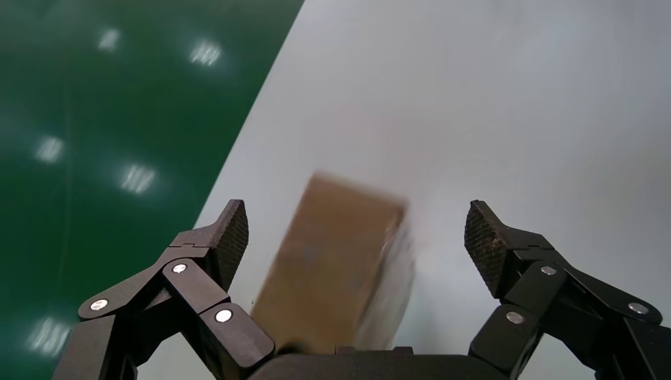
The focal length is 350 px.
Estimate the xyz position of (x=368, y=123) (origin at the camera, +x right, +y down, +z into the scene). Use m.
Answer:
(0.042, -0.092, 0.448)

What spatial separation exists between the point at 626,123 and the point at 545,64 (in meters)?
0.116

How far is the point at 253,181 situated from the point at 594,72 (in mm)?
448

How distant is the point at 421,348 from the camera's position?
0.363m

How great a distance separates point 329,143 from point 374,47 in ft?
0.514

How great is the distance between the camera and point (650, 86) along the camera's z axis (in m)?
0.408

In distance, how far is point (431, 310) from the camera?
14.68 inches

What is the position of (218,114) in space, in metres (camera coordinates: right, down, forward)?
(-0.164, -0.111, 0.481)

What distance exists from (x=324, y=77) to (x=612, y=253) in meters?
0.401

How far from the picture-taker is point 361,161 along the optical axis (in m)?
0.434

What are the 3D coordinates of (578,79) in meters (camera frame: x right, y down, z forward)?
(0.301, -0.142, 0.423)

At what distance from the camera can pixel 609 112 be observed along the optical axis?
1.336ft

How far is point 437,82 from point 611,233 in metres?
0.265

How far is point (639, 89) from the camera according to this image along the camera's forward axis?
408 mm

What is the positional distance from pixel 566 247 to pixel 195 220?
1.438ft

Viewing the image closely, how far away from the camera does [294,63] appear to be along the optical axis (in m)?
0.489

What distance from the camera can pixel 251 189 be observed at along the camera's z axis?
1.445 feet

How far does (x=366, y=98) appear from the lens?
18.05 inches
